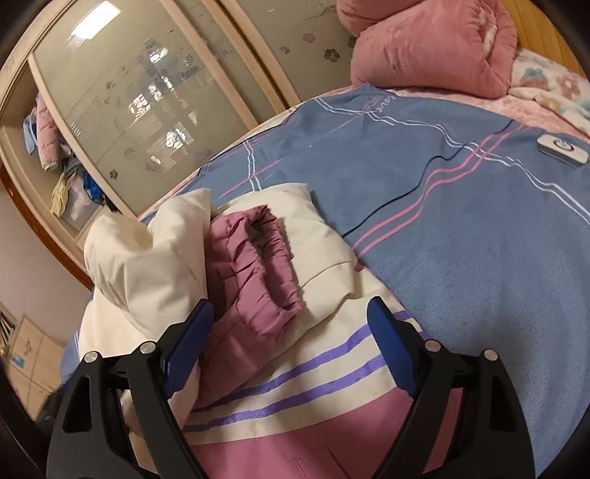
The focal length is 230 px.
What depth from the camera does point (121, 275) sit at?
0.362ft

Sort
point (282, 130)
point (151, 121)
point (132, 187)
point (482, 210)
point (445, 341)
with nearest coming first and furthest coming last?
point (445, 341) → point (482, 210) → point (282, 130) → point (151, 121) → point (132, 187)

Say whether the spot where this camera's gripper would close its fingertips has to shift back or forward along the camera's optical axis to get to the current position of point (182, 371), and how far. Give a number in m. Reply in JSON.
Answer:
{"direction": "back", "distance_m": 0.058}

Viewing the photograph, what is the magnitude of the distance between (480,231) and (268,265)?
176mm

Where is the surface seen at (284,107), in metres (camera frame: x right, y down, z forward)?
(-0.035, -0.620, 0.927)

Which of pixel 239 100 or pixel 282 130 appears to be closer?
pixel 282 130

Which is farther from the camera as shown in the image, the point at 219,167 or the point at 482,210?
the point at 219,167

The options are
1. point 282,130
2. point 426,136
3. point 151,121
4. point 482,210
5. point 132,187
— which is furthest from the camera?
point 132,187

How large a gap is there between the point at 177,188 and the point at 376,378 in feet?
3.305

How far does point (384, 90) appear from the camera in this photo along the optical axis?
1.961 feet

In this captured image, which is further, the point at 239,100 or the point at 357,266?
the point at 239,100

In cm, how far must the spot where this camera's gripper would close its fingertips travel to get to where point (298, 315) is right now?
1.3

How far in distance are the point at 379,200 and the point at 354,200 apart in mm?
32

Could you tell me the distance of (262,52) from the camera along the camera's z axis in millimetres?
731

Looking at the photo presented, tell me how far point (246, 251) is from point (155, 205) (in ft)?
3.208

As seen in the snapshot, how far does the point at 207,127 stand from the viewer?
872mm

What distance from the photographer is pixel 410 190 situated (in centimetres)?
22.3

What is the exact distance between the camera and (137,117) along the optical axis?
737 mm

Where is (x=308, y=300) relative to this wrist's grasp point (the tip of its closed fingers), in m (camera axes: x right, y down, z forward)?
(0.009, 0.003, 0.018)

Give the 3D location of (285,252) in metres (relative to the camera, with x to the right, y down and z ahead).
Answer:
(-0.005, 0.008, 0.164)

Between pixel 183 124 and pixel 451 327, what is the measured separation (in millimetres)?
1085

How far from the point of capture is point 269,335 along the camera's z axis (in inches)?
5.05

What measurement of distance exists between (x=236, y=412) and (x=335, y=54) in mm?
1222

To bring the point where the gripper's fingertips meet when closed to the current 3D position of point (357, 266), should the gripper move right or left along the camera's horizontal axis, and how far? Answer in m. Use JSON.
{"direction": "right", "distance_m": 0.049}

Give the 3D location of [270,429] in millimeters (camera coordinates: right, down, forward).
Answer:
(-14, 117, 106)

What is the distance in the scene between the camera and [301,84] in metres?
0.854

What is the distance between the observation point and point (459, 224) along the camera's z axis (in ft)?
0.516
